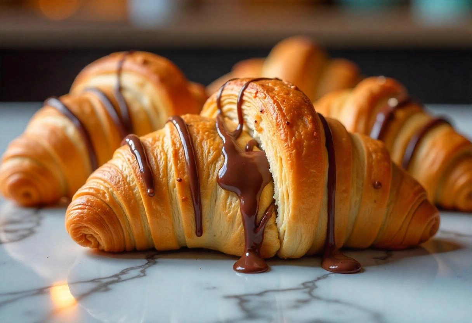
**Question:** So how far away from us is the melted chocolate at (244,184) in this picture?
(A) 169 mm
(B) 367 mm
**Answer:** (B) 367 mm

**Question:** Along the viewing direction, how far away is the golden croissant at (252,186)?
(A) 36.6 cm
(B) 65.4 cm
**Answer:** (A) 36.6 cm

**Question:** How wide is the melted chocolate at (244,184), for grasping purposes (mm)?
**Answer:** 20 mm.

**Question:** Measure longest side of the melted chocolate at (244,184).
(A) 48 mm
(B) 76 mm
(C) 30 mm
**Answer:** (B) 76 mm

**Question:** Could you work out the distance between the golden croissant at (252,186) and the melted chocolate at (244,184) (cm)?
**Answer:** 0.3 cm.

